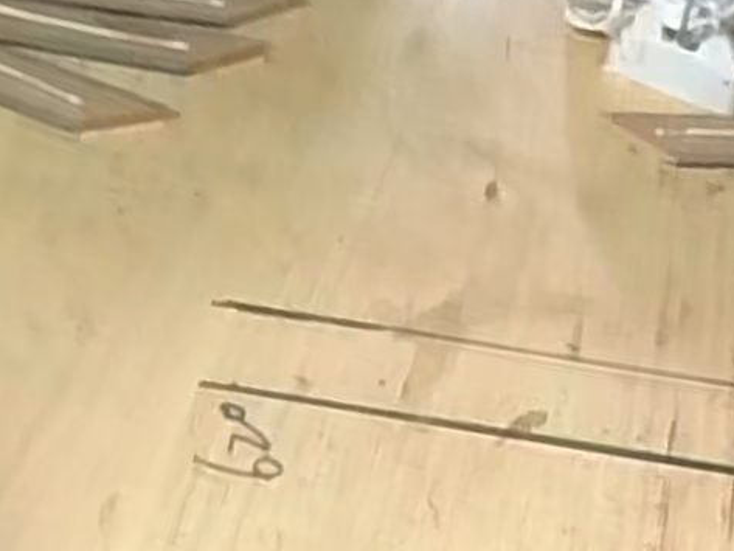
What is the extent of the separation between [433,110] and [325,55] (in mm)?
89

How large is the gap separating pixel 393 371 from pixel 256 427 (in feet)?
0.227

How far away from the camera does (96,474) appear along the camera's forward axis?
1.661 ft

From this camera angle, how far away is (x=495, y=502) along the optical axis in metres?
0.489

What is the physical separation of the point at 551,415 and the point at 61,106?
351 mm

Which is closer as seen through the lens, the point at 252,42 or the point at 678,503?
the point at 678,503

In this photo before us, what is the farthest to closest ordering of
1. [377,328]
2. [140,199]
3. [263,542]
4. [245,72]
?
[245,72] > [140,199] > [377,328] > [263,542]

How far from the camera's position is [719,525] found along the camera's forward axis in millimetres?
475

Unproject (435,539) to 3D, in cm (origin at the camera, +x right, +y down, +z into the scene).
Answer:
(2.9, 11.1, 47.4)

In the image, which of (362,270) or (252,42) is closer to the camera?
(362,270)

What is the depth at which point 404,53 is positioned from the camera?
744 mm

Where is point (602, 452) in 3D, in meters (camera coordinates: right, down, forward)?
(0.108, 0.081, 0.506)

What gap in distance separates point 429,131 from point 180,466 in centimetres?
26.8

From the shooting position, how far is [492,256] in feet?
1.978

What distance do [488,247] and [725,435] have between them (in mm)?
168

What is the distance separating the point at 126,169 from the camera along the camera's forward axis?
0.647 meters

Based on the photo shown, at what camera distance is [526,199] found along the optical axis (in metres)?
0.637

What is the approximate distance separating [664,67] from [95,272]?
14.14 inches

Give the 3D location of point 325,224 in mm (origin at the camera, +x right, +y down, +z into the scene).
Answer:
(-22, -28, 618)

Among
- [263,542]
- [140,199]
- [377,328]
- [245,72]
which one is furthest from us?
[245,72]

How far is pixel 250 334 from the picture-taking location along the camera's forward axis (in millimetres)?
561

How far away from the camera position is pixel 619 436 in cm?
51.0

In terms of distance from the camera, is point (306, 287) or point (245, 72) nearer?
point (306, 287)
